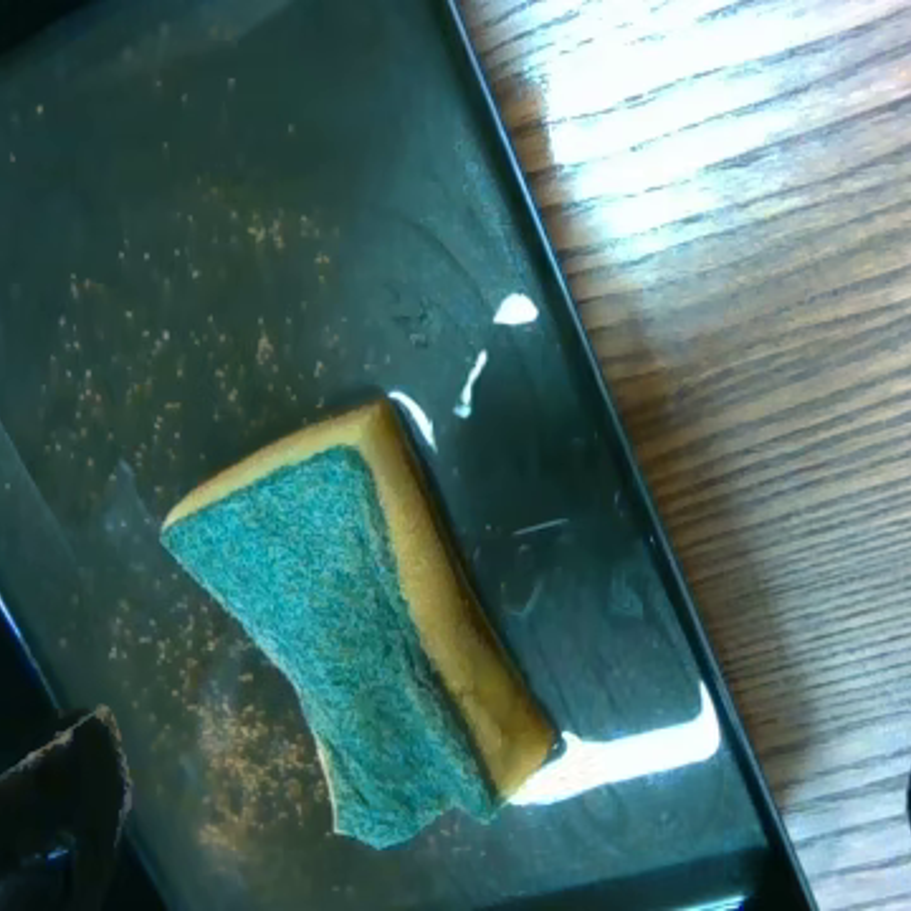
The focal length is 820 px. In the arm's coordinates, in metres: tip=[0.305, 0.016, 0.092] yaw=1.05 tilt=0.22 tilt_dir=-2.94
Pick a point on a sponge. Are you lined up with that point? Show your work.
Sponge: at (375, 621)
Where the gripper would land: (578, 490)
Error right in the image ≈ -0.042 m
Error up in the image ≈ -0.024 m
Image right, in the arm's axes = (cos(yaw), sin(yaw)) = (cos(1.05), sin(1.05)) = (0.498, 0.867)
Image up, in the arm's axes = (-sin(yaw), cos(yaw)) = (-0.867, 0.498)
Move = error right * image right + error up * image up = -0.042 * (0.498, 0.867) + (-0.024) * (-0.867, 0.498) = (0.000, -0.048) m
Target = tip + move = (0.305, 0.016) + (0.000, -0.048) = (0.305, -0.032) m
Length of the move = sqrt(0.000^2 + (-0.048)^2) = 0.048 m
Lined up (within 0.02 m)? 0.048 >= 0.02, so no
